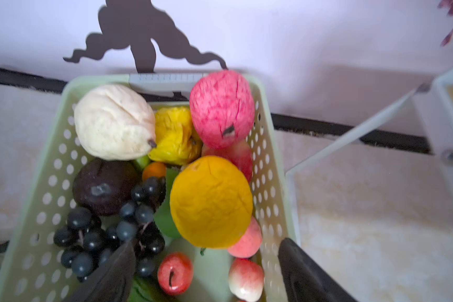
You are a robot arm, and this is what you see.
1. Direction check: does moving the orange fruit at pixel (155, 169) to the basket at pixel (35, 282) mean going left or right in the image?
left
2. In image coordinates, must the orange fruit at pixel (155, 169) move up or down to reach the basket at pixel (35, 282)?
down
